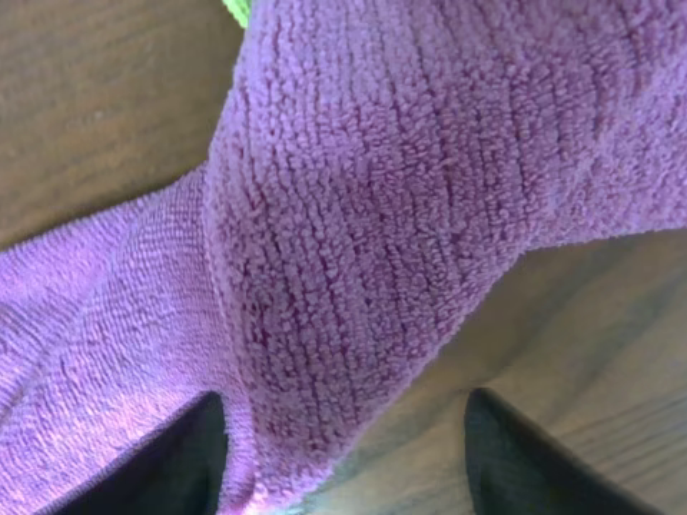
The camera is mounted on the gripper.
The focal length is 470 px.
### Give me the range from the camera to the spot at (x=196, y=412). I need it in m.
0.080 metres

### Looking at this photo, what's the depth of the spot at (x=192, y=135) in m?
0.144 metres

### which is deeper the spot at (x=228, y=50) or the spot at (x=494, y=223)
The spot at (x=228, y=50)

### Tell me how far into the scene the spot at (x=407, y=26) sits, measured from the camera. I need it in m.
0.103 metres

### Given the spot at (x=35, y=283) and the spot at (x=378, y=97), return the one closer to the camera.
The spot at (x=378, y=97)

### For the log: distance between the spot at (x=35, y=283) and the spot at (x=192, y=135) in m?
0.063 metres

